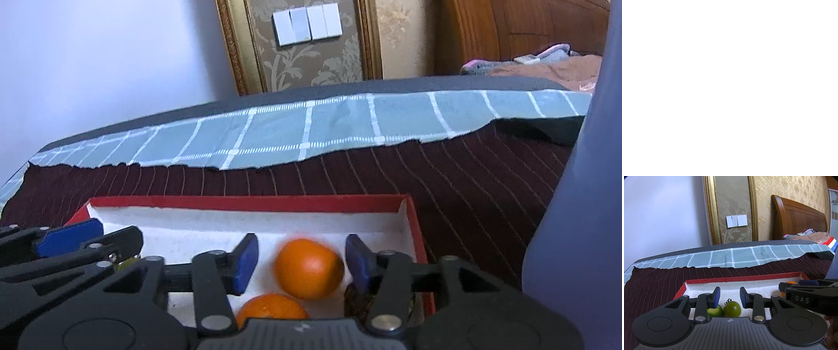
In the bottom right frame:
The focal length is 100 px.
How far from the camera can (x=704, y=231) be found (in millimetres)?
770

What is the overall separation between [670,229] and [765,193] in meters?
0.91

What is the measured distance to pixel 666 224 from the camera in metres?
0.64

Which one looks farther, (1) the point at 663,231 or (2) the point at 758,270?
(1) the point at 663,231

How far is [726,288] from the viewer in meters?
0.24

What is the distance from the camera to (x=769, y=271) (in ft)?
0.96

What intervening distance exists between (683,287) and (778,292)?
23.1 cm

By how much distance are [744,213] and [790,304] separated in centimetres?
79.4

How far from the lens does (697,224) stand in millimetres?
727

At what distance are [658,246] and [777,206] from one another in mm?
1137

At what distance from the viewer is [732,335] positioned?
0.05 metres

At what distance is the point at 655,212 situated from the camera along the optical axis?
54.6 cm

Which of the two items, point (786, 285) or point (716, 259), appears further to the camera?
point (716, 259)

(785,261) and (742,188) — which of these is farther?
(742,188)

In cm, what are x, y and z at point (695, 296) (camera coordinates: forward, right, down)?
(23.1, -8.7, 7.8)

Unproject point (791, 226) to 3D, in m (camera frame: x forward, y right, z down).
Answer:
(0.858, 0.647, -0.407)

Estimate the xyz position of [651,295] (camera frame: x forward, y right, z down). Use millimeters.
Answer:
(233, -247, 98)

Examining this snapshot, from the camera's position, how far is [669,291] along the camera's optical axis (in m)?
0.25

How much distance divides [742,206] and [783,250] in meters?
0.50

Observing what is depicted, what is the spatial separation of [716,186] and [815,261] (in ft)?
2.50

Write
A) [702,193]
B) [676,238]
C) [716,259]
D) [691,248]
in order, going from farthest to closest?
1. [676,238]
2. [702,193]
3. [691,248]
4. [716,259]

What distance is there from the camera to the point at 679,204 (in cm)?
60.0

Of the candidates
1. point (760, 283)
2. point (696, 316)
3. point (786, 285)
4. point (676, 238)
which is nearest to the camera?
point (696, 316)
